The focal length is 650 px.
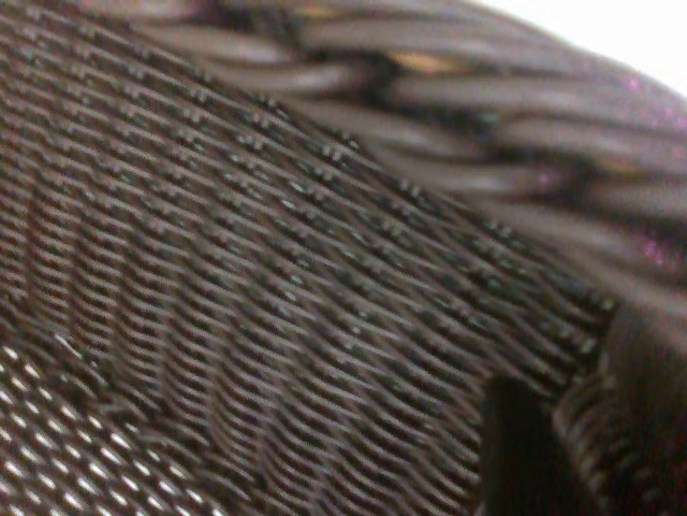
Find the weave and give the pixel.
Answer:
(322, 270)

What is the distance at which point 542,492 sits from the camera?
87 millimetres

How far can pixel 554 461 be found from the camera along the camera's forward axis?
0.096m

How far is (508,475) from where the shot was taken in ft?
0.303

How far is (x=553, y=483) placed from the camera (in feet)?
0.294

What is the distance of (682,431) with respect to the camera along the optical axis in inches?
4.90
